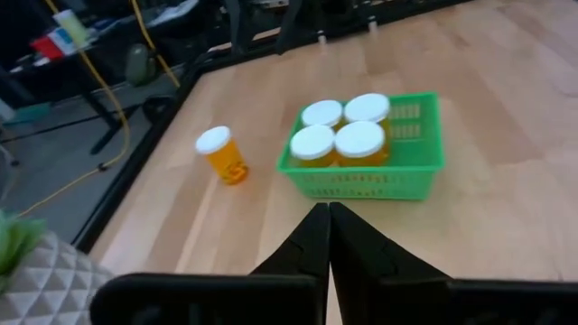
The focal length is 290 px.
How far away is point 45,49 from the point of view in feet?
6.18

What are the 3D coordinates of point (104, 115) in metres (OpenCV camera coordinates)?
(-1.734, -0.467, 2.686)

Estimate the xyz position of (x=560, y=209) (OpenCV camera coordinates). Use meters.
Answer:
(0.221, 0.036, 0.238)

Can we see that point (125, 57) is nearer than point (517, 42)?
No

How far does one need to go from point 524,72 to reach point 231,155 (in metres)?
0.39

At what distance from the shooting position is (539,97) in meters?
0.33

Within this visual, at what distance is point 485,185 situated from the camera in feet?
0.90

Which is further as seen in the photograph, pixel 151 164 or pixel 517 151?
pixel 151 164

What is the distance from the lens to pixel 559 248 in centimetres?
21.7

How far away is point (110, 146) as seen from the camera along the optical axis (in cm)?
251.1

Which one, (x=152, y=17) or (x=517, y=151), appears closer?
(x=517, y=151)

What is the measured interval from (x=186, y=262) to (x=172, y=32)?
1.86m

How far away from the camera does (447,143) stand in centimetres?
32.4

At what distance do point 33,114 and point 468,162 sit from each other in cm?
476.0

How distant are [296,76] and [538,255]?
0.45m

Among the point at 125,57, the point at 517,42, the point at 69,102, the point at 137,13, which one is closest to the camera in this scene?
the point at 517,42

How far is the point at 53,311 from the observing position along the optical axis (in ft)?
0.63

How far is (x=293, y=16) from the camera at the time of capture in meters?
0.33

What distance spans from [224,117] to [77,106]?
13.354 feet

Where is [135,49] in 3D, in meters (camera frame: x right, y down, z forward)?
(-1.709, -1.269, 3.164)

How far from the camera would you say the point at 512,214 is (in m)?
0.25

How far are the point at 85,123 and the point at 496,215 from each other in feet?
12.34

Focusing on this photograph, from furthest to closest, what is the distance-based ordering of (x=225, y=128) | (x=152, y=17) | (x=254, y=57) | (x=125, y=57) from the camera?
(x=125, y=57) → (x=152, y=17) → (x=254, y=57) → (x=225, y=128)
